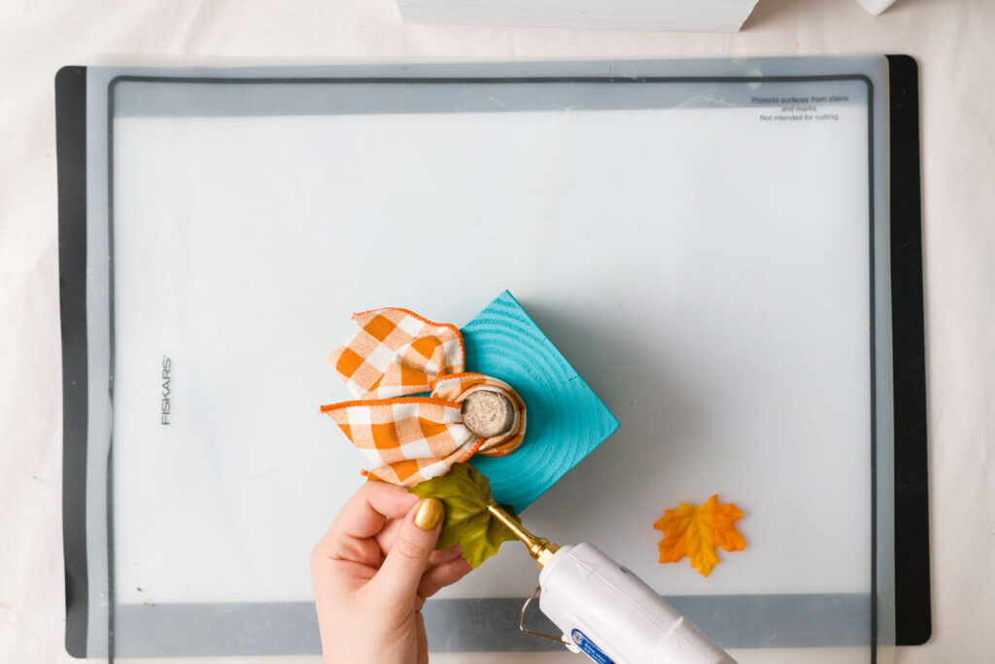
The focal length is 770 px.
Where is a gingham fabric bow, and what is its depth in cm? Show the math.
Pixel: (403, 416)
Endpoints: (354, 317), (468, 456)
Size in the image = √((468 - 354)² + (456 - 317)²) = 180 px
Actual size ≈ 10.0 cm
Distance from the camera = focal length × actual size / size in the image = 770 × 10.0 / 180 = 42.8 cm
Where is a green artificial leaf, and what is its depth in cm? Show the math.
Pixel: (466, 512)
Endpoints: (445, 474), (491, 555)
Size in the image = √((491 - 445)² + (555 - 474)²) = 93 px
Actual size ≈ 4.8 cm
Distance from the camera = focal length × actual size / size in the image = 770 × 4.8 / 93 = 39.7 cm
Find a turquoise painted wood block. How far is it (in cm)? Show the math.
Pixel: (543, 399)
Endpoints: (503, 293), (557, 480)
Size in the image = √((557 - 503)² + (480 - 293)²) = 195 px
Actual size ≈ 11.0 cm
Distance from the camera = focal length × actual size / size in the image = 770 × 11.0 / 195 = 43.4 cm
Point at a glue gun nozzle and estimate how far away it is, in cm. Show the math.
Pixel: (527, 537)
Endpoints: (489, 505), (550, 557)
Size in the image = √((550 - 489)² + (557 - 505)²) = 80 px
Actual size ≈ 4.0 cm
Distance from the camera = focal length × actual size / size in the image = 770 × 4.0 / 80 = 38.5 cm
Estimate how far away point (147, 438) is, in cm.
50.6
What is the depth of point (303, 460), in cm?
50.7
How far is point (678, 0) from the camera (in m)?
0.471
